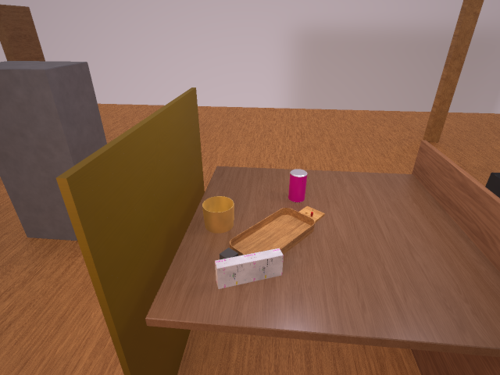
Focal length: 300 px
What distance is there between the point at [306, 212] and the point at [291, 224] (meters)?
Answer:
approx. 0.10 meters
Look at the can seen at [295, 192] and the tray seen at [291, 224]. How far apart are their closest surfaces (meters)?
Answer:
approx. 0.09 meters
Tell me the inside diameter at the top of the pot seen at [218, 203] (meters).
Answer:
approx. 0.10 meters
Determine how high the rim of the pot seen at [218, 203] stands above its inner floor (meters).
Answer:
approx. 0.08 meters
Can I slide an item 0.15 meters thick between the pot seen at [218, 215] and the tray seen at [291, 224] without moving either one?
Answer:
no
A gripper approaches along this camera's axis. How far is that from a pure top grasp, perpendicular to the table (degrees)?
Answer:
approx. 62°
